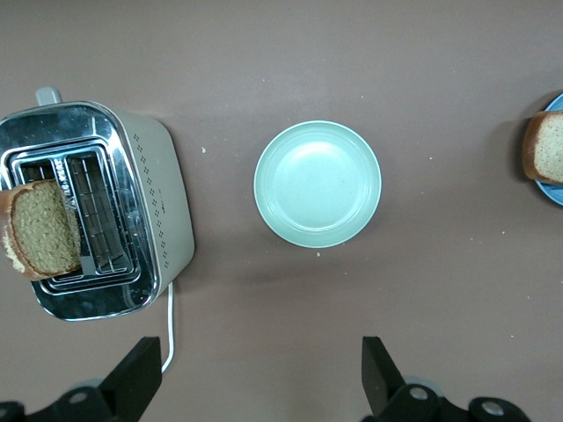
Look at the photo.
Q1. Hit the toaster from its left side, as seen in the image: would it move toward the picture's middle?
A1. Yes.

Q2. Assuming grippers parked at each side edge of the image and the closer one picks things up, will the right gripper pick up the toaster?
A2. No.

